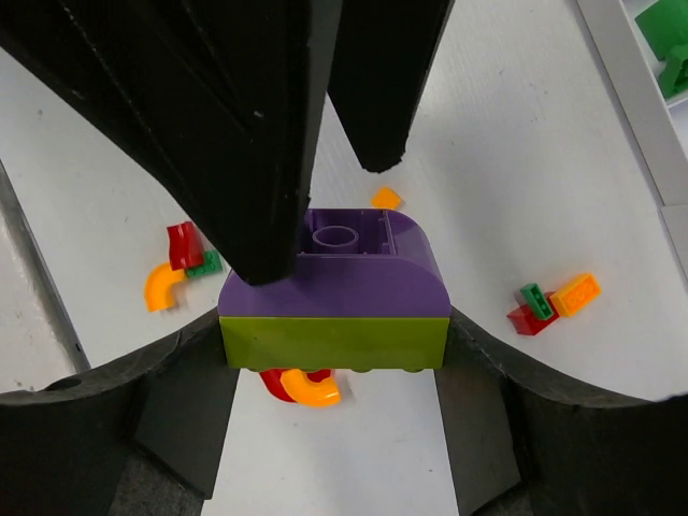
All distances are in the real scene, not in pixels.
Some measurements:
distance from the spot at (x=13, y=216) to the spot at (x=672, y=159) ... 0.467 m
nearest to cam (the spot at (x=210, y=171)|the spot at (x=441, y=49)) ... the spot at (x=210, y=171)
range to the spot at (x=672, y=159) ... 0.257 m
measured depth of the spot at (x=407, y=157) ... 0.298 m
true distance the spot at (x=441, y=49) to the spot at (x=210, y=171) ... 0.264 m
